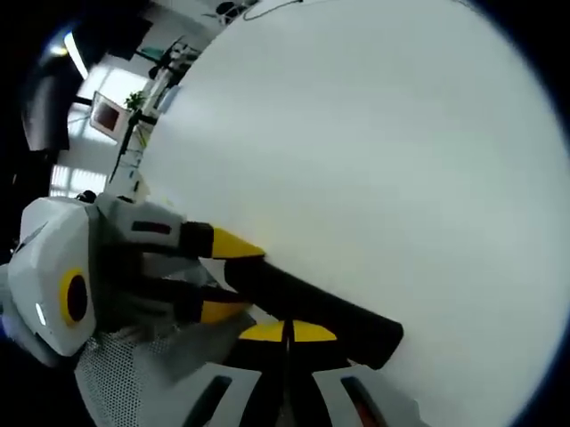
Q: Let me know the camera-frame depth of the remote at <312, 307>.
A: Roughly 11.2 centimeters from the viewpoint.
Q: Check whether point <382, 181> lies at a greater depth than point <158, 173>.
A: no
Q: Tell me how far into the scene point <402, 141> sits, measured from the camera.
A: Around 10.3 centimeters.
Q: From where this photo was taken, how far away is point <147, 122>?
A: Around 61.8 centimeters.
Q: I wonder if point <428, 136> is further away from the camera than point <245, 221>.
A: no
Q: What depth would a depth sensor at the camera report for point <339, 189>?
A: Roughly 12.7 centimeters from the viewpoint.
